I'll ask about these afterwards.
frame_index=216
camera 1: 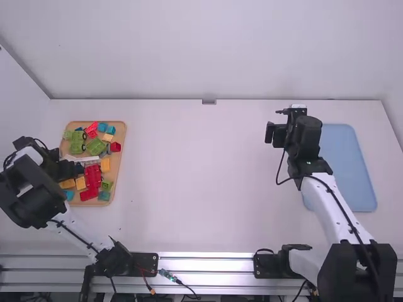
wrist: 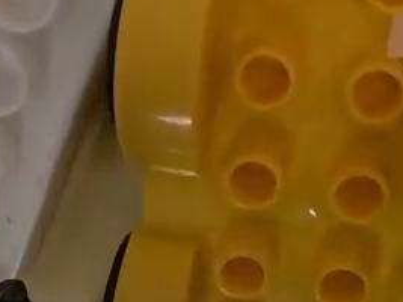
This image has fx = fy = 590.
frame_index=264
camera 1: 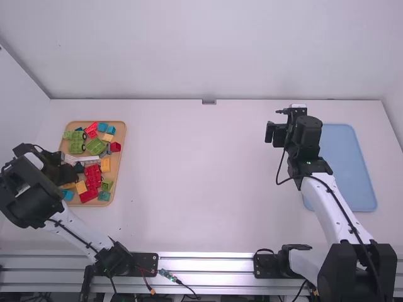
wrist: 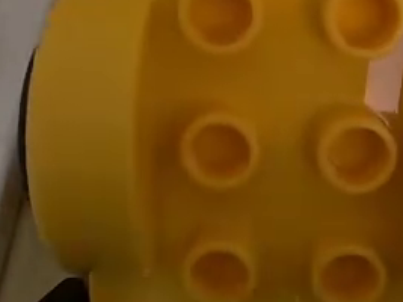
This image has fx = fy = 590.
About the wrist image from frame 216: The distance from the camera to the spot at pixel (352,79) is 8 cm.
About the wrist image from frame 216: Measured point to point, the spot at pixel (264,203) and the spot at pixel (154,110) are 2 cm apart.
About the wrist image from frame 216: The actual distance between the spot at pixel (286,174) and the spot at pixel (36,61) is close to 5 cm.
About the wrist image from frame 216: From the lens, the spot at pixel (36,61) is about 11 cm away.
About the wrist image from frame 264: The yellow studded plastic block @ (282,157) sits 7 cm from the camera.
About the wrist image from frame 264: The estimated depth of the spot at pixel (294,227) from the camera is 7 cm.
